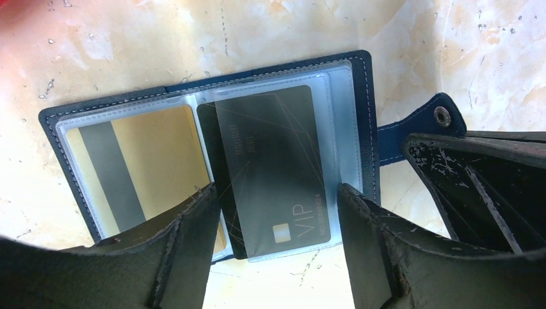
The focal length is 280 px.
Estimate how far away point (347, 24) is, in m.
0.144
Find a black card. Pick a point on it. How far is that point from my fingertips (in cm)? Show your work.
Where the fingertips would meet: pixel (277, 190), depth ~ 14.9 cm
Black card: pixel (268, 170), depth ~ 14.9 cm
Forward = object depth - fingertip depth = 14.9 - 14.9 = 0.0 cm
Right of the fingertips ~ -0.5 cm
Down from the fingertips ~ -1.1 cm
Distance = sqrt(forward**2 + right**2 + down**2) = sqrt(0.0**2 + (-0.5)**2 + (-1.1)**2) = 1.2 cm
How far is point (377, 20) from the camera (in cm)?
14.5
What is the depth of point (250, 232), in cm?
15.8
